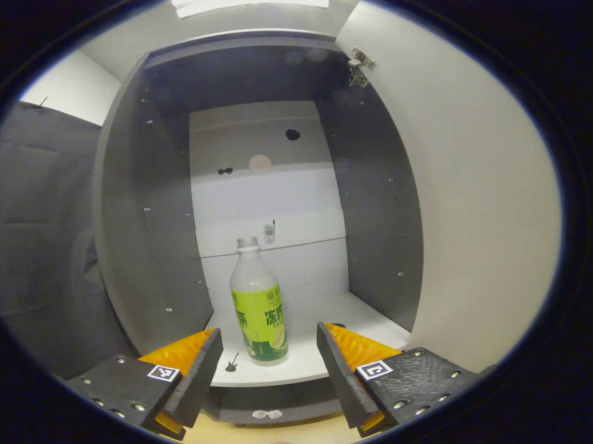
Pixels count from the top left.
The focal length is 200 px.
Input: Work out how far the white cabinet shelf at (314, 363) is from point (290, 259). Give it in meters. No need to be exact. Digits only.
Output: 0.30
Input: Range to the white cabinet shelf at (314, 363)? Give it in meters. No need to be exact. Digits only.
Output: 0.24
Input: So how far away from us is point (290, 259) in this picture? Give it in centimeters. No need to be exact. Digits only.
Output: 50
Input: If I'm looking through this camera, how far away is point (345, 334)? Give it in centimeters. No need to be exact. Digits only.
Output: 12
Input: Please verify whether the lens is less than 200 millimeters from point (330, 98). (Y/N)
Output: N
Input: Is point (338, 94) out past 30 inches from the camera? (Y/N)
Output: N
